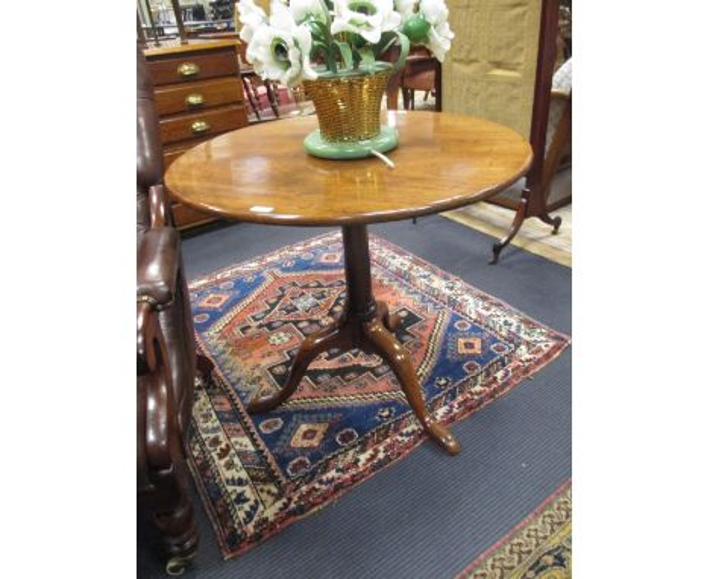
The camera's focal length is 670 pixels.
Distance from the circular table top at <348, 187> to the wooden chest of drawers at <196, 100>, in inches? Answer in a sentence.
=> The Euclidean distance from the wooden chest of drawers at <196, 100> to the circular table top at <348, 187> measures 67.9 in.
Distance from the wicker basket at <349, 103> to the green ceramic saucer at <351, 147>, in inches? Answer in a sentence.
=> The Euclidean distance from the green ceramic saucer at <351, 147> to the wicker basket at <349, 103> measures 4.0 in.
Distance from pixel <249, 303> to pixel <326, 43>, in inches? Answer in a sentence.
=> The Euclidean distance from pixel <326, 43> to pixel <249, 303> measures 50.2 in.
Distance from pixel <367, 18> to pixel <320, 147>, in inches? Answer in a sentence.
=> The Euclidean distance from pixel <320, 147> to pixel <367, 18> measures 12.9 in.
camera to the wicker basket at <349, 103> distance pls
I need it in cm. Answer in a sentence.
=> From the viewpoint of this photo, the wicker basket at <349, 103> is 148.7 cm away.
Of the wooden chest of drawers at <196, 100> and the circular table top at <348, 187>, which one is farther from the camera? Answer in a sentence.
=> Comparing the wooden chest of drawers at <196, 100> and the circular table top at <348, 187>, the more distant object is the wooden chest of drawers.
